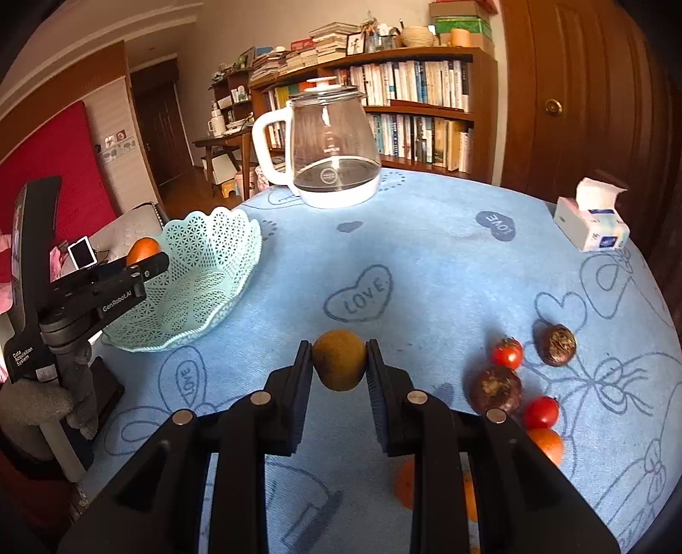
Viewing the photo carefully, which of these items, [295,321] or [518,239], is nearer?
[295,321]

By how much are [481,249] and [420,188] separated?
0.590ft

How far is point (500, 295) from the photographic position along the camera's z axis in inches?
9.10

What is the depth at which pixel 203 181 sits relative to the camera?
11.408 feet

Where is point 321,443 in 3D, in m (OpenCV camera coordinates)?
(-0.012, 0.115, 0.158)

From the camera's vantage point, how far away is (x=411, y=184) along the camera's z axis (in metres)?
0.431

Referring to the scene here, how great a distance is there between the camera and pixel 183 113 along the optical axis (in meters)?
3.712

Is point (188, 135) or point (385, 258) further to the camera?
point (188, 135)

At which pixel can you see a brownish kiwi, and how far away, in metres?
(340, 360), 0.102 metres

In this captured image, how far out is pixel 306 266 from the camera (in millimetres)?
299

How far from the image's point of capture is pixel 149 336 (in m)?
0.229

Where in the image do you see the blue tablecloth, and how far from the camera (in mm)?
(426, 264), 278 mm

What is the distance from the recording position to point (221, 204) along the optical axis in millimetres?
2568

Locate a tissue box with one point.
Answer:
[593,224]

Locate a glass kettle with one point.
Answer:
[335,149]

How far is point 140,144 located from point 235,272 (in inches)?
150.99

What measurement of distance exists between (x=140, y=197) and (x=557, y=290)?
4081mm

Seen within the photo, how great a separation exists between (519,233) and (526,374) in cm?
22.0

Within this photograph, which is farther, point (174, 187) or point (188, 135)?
point (188, 135)

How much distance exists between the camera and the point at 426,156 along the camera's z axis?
1010 millimetres

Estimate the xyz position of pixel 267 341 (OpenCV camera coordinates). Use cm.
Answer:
(-6.5, 5.6, 23.0)
